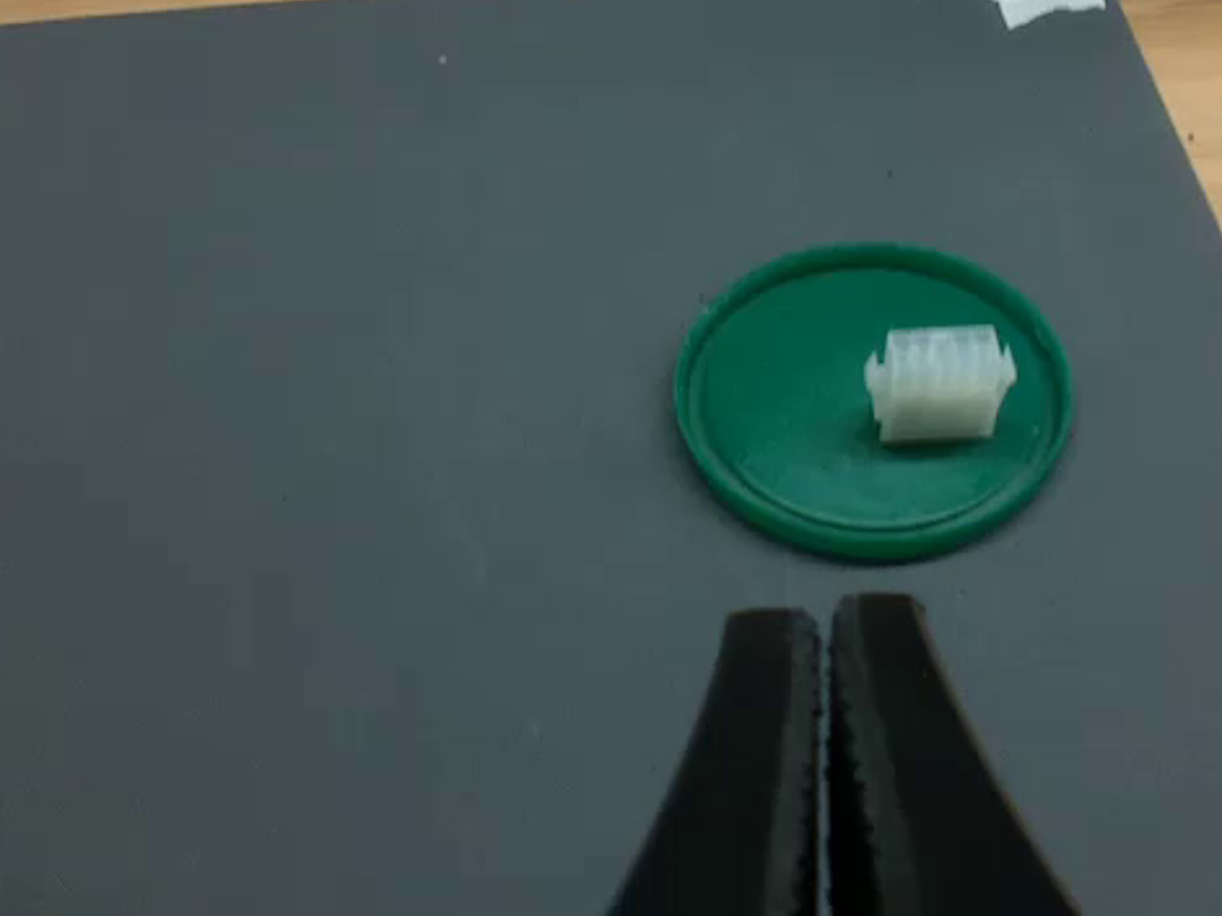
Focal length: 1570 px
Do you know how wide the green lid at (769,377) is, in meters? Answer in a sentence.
The real-world width of the green lid at (769,377) is close to 0.085 meters.

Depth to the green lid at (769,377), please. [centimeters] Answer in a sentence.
The green lid at (769,377) appears at a camera distance of 35.3 centimeters.

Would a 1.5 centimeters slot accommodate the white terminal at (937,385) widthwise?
no

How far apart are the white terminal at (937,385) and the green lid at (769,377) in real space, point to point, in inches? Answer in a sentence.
The vector from the white terminal at (937,385) to the green lid at (769,377) has a length of 1.7 inches.

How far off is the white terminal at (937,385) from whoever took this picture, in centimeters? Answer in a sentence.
The z-distance from the camera to the white terminal at (937,385) is 32.7 centimeters.

